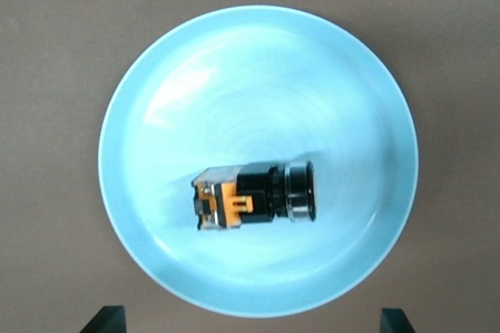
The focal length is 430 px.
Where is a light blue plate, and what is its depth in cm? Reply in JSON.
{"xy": [245, 85], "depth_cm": 25.4}
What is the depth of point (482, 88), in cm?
26.2
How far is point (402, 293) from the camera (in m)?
0.291
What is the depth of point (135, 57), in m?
0.254
